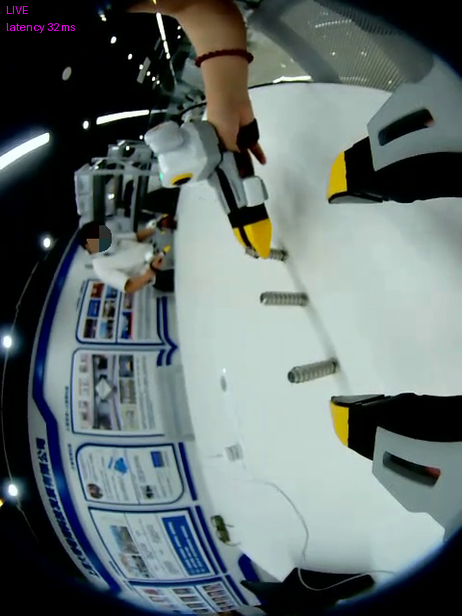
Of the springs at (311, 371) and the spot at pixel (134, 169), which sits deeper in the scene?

the spot at pixel (134, 169)

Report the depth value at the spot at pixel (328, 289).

7.8 in

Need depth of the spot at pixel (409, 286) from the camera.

4.5 in

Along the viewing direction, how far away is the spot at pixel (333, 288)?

7.6 in

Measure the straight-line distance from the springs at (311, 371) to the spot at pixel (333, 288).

3.4 in

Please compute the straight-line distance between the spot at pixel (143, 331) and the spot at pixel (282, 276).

90.9 in

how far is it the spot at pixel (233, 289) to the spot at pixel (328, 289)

9.9 in

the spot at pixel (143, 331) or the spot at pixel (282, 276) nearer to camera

the spot at pixel (282, 276)

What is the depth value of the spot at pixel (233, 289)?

16.8 in

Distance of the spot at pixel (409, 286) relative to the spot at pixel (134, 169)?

91.4 in

